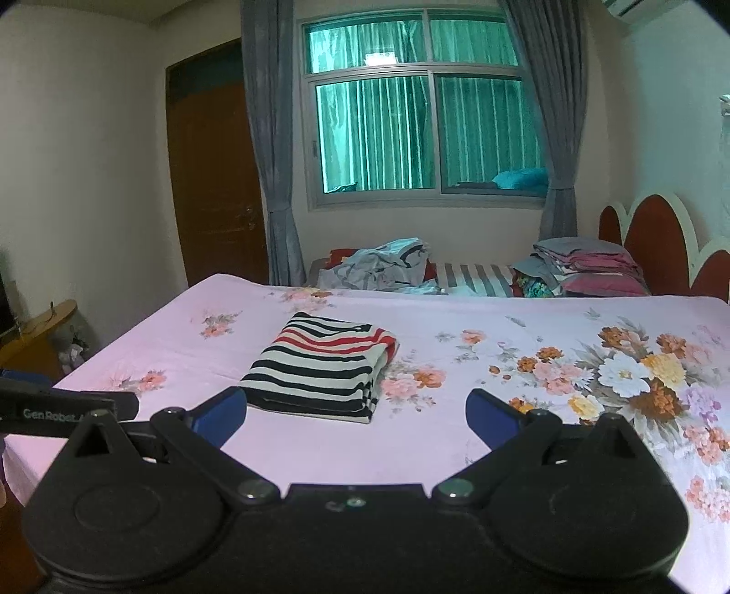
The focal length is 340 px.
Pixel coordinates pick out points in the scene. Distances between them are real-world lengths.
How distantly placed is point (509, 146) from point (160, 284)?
285.9 centimetres

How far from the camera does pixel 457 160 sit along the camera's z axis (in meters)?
2.075

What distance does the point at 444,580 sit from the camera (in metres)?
0.036

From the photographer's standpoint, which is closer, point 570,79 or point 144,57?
point 570,79

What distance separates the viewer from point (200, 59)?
6.217 ft

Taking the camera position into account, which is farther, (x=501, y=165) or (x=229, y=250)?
(x=229, y=250)

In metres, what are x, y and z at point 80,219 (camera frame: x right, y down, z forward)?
(-1.858, -0.616, 1.620)

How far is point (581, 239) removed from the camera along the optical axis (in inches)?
55.02

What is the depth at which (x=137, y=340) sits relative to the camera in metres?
0.721

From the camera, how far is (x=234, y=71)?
1.912m

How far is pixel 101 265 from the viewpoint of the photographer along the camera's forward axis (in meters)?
1.855

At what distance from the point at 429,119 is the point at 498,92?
55.0 centimetres

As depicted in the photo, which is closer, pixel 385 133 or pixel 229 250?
pixel 385 133

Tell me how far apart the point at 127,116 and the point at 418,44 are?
2.206 metres

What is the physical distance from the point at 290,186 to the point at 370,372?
6.383 feet

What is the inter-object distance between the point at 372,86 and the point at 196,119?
1362mm

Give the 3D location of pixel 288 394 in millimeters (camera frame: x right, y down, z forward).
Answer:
(-110, 124, 502)

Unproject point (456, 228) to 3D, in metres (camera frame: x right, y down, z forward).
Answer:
(0.628, -0.548, 2.123)

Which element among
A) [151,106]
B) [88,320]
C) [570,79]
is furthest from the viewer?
[151,106]

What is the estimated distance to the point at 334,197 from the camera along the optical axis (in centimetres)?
223.0

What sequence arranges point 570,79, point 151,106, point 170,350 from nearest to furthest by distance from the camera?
point 170,350
point 570,79
point 151,106

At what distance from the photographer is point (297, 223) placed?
2313mm

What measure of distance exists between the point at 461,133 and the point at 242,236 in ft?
5.671
